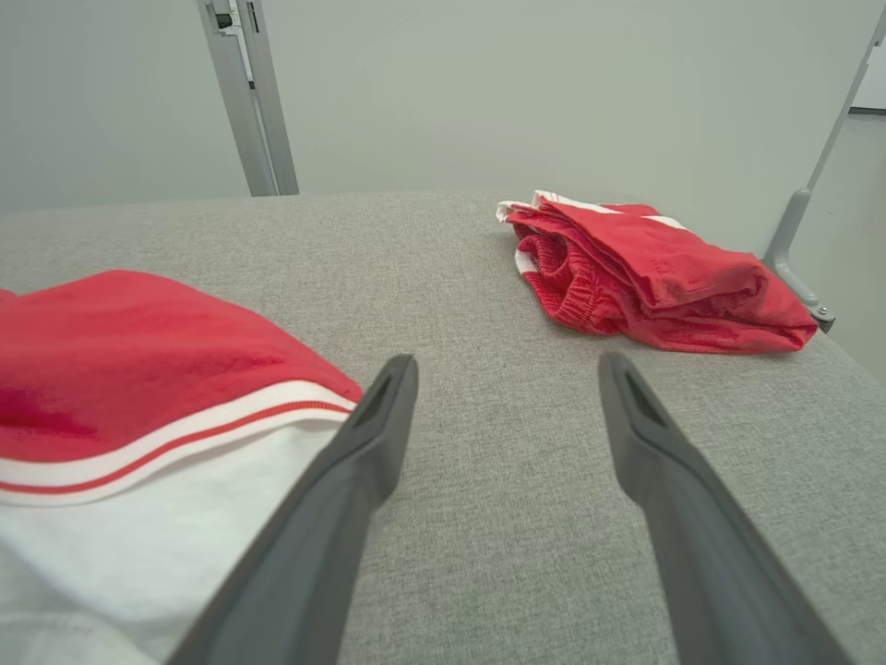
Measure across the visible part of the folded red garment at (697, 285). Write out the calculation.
Actual span ≈ 17.9 cm
Edges: (517, 248), (806, 308)
Span in pixels = √((806 - 517)² + (308 - 248)²) = 295 px
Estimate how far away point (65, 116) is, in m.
0.561
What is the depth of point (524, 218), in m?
0.314
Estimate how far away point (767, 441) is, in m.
0.222
